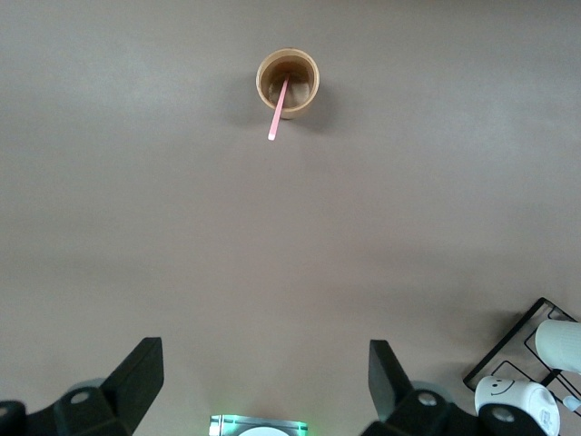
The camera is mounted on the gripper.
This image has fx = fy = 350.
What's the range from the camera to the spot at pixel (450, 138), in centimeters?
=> 59.4 centimeters.
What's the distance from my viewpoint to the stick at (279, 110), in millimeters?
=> 462 millimeters.
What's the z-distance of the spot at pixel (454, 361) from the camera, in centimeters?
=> 68.0 centimeters.
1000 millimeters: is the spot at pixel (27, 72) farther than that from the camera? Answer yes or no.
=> No.
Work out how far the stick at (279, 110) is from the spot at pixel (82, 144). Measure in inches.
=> 14.5 inches.
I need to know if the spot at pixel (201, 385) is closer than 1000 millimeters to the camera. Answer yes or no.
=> Yes.
